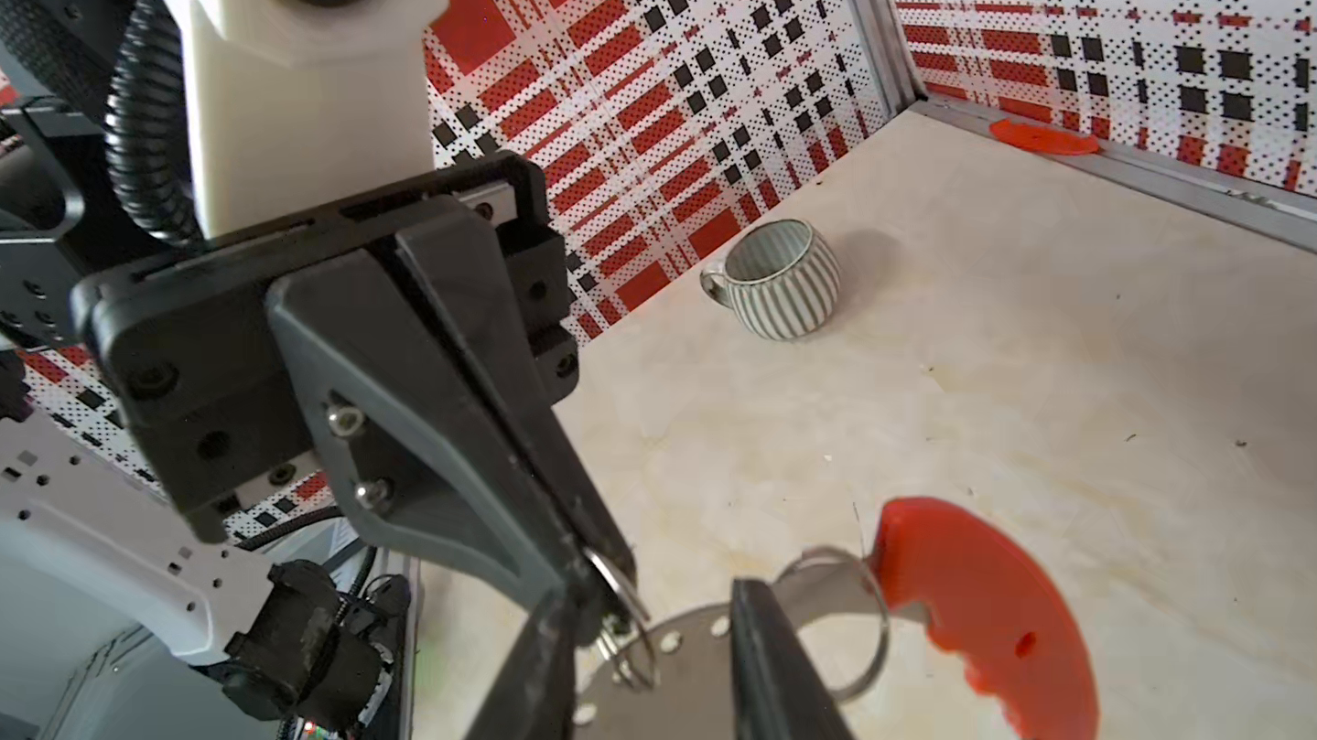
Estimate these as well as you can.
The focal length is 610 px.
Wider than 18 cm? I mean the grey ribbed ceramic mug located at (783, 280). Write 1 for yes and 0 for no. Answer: 0
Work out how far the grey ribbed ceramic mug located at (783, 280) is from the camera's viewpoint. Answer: Close to 51.7 cm.
